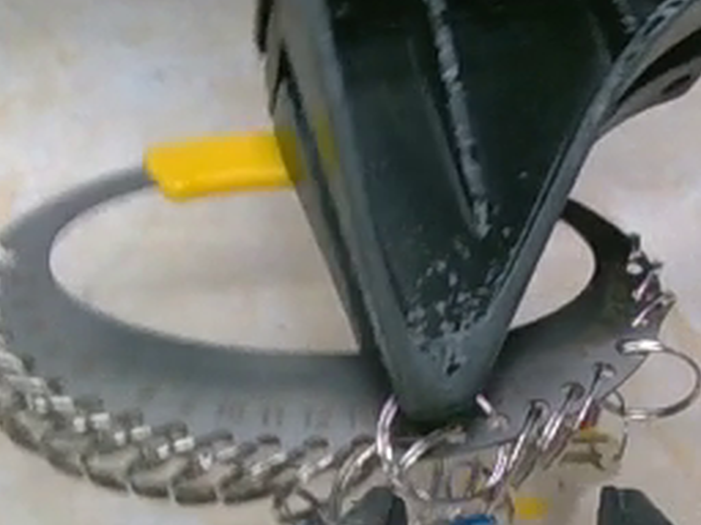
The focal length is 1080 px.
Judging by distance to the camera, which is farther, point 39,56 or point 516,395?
point 39,56

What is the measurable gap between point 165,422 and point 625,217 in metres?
0.26

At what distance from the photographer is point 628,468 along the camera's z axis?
33.9 centimetres

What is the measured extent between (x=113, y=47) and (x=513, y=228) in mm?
249

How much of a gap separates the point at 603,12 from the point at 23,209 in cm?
21.6

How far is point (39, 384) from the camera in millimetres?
197

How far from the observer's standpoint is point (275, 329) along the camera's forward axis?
0.35m

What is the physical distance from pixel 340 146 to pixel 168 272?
0.575 ft

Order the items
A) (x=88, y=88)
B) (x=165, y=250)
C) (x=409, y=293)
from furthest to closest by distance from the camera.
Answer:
(x=88, y=88) > (x=165, y=250) > (x=409, y=293)

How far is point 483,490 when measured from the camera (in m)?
0.18

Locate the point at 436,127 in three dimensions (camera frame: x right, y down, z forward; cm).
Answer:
(1.6, -2.4, 19.5)

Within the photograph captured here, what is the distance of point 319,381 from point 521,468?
3.9 cm

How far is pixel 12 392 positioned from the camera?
200 mm

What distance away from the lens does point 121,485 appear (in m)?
0.20

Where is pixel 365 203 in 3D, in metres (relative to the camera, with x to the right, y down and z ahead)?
(0.003, -0.010, 0.188)

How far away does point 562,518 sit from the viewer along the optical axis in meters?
0.33

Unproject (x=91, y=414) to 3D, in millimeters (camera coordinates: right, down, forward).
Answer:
(-43, 26, 192)

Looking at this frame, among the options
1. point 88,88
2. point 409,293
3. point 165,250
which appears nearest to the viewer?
point 409,293

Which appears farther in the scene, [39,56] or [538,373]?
[39,56]

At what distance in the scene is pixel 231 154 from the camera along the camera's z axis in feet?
0.77

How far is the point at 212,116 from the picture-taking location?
1.293 feet

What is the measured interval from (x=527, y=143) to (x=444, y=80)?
19 mm

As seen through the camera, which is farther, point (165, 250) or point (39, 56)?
point (39, 56)
